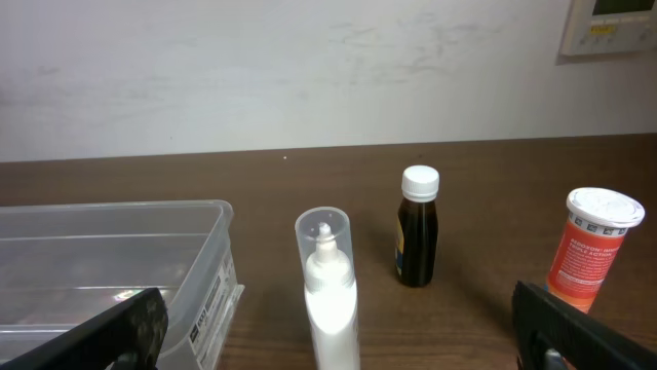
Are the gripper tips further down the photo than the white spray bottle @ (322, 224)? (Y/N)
Y
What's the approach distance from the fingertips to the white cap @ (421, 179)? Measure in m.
0.180 m
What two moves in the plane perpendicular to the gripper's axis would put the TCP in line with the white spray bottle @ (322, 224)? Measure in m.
0.002 m left, 0.025 m down
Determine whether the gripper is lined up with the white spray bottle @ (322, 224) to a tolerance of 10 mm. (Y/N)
N
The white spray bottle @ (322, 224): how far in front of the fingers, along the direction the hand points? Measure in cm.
8.6 cm
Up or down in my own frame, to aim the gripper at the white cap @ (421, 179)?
down
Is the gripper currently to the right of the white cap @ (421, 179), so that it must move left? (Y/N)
N
